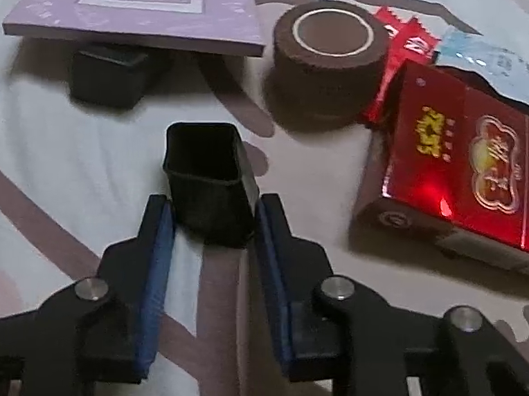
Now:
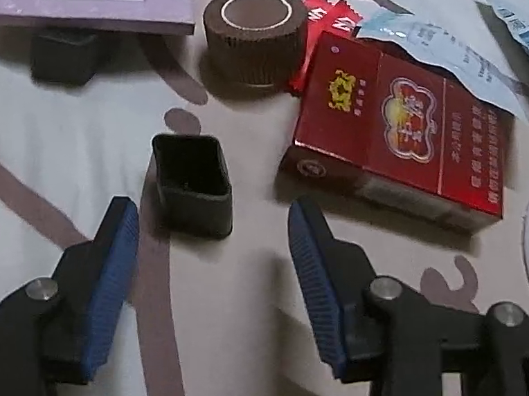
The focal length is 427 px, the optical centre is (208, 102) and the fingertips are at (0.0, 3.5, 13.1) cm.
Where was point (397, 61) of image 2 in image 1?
[482, 96]
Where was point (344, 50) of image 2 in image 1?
[430, 83]
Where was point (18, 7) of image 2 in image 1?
[55, 16]
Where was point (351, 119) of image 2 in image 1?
[440, 166]
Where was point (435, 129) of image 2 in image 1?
[520, 175]
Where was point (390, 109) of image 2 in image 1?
[477, 153]
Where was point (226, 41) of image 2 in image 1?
[302, 67]
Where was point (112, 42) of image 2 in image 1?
[165, 59]
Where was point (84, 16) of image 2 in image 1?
[135, 31]
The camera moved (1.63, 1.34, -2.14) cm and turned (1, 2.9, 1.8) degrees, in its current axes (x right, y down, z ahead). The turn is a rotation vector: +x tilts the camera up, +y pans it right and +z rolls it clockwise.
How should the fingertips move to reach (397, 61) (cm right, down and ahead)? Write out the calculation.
In image 1: (482, 96)
Lens distortion: too large to triangulate
Depth ≈ 15.5 cm
Right of the camera ≈ 7.4 cm
Down from the camera ≈ -1.6 cm
From the fingertips = (right, down, depth) − fingertips = (7.4, -1.6, 15.5) − (0.0, 3.5, 13.1) = (7.4, -5.1, 2.4) cm
Is that point where the fingertips would close? no
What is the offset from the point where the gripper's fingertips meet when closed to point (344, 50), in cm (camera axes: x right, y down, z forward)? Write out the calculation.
In image 1: (430, 83)
Lens distortion: too large to triangulate
Depth ≈ 15.6 cm
Right of the camera ≈ 5.2 cm
Down from the camera ≈ -2.0 cm
From the fingertips = (right, down, depth) − fingertips = (5.2, -2.0, 15.6) − (0.0, 3.5, 13.1) = (5.2, -5.5, 2.5) cm
Is that point where the fingertips would close? no
